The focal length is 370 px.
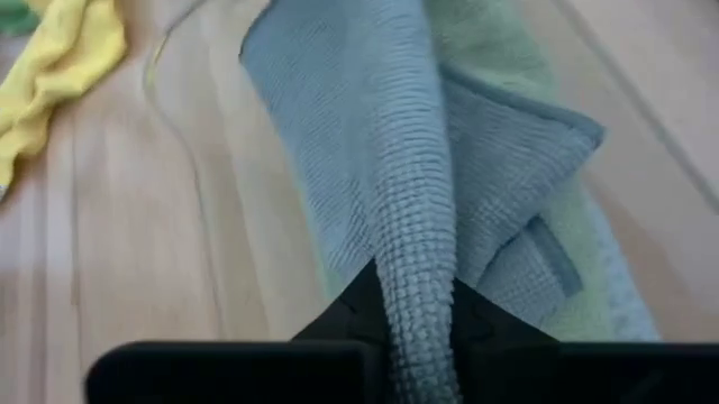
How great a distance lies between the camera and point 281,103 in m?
0.178

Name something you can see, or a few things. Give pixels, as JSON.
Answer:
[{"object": "grey towel", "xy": [371, 134]}]

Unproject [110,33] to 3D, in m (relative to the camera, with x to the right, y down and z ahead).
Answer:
(-0.261, -0.179, 0.375)

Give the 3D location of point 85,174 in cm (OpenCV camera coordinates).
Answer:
(-27.6, -3.0, 36.2)

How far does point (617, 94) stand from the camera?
18.7 cm

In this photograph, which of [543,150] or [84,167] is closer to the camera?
[543,150]

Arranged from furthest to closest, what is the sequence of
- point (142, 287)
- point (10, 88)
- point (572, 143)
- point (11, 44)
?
1. point (11, 44)
2. point (10, 88)
3. point (142, 287)
4. point (572, 143)

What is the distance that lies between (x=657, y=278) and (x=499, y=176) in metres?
0.094

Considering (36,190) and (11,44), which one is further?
(11,44)

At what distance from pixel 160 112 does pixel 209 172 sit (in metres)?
0.099

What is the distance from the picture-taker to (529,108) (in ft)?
0.478

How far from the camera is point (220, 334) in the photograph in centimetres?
25.1

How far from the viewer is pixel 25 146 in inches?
15.50

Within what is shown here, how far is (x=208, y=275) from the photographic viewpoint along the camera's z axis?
0.268 metres

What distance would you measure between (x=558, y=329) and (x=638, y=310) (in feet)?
0.121

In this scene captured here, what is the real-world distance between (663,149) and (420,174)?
0.516ft

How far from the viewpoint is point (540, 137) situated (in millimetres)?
142

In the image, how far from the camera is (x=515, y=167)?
0.142m
